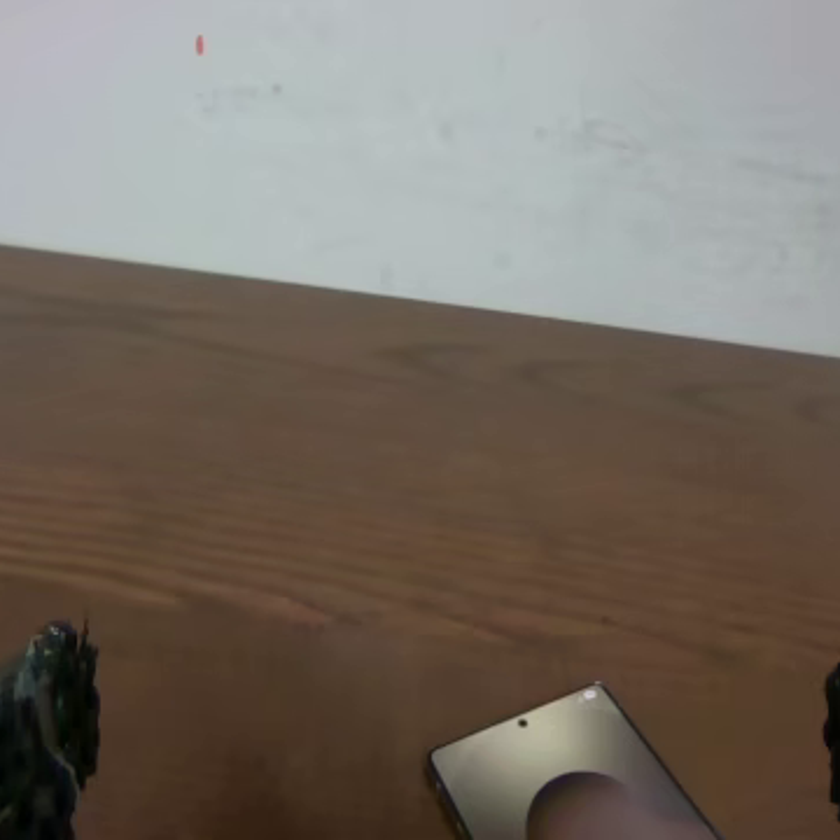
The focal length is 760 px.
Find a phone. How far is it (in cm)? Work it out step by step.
Position in the image: (554, 778)
Edge pixels: (428, 761), (661, 761)
Apparent span = 661 − 428 = 233 px
Real span ≈ 8.3 cm
Depth = focal length × real span / apparent span = 760 × 8.3 / 233 = 27.1 cm
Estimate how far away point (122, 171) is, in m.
0.572
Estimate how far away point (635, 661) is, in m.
0.323
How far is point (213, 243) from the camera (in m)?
0.600
